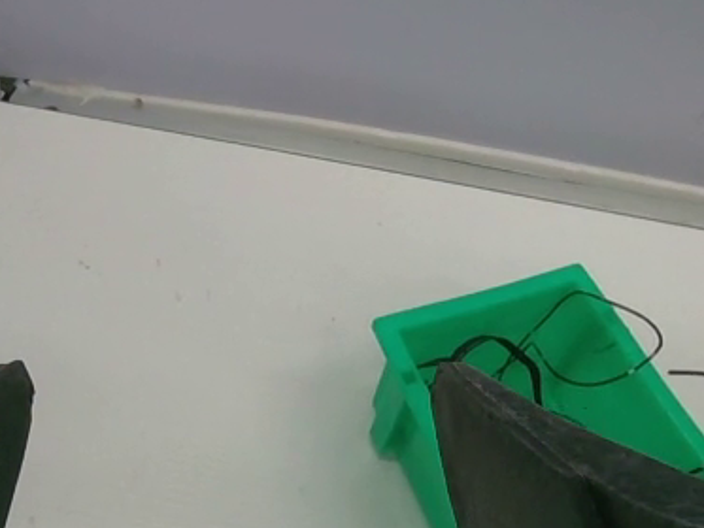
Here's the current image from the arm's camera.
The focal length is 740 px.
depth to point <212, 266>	18.3 inches
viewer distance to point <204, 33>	20.6 inches
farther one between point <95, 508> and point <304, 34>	point <304, 34>
